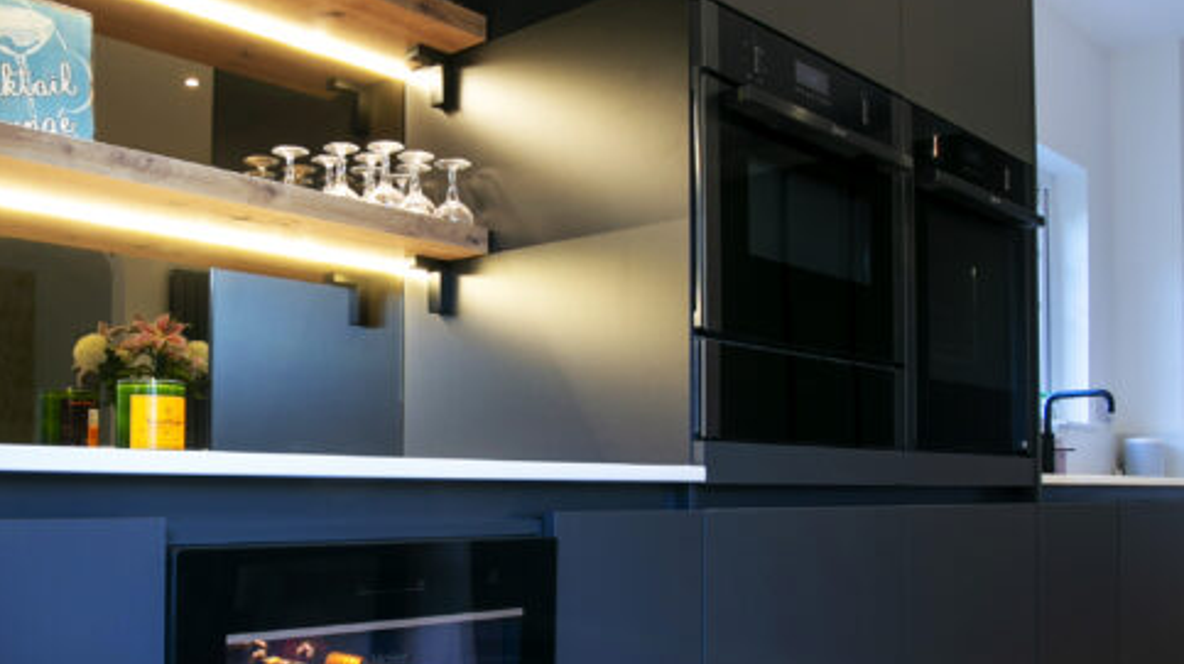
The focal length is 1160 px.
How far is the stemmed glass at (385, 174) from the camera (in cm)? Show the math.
Opposite edges: (387, 139), (386, 205)
Real size ≈ 11.5 cm
Size in pixels = √((387 - 386)² + (205 - 139)²) = 66 px
Depth = focal length × real size / size in pixels = 1160 × 11.5 / 66 = 202.1 cm
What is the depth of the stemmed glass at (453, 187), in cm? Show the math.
Opposite edges: (454, 156), (454, 222)
Real size ≈ 11.9 cm
Size in pixels = 222 - 156 = 66 px
Depth = focal length × real size / size in pixels = 1160 × 11.9 / 66 = 209.2 cm
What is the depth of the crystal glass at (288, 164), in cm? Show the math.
Opposite edges: (290, 144), (290, 185)
Real size ≈ 6.8 cm
Size in pixels = 185 - 144 = 41 px
Depth = focal length × real size / size in pixels = 1160 × 6.8 / 41 = 192.4 cm
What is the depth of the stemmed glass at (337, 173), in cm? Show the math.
Opposite edges: (337, 141), (337, 196)
Real size ≈ 9.5 cm
Size in pixels = 196 - 141 = 55 px
Depth = focal length × real size / size in pixels = 1160 × 9.5 / 55 = 200.4 cm
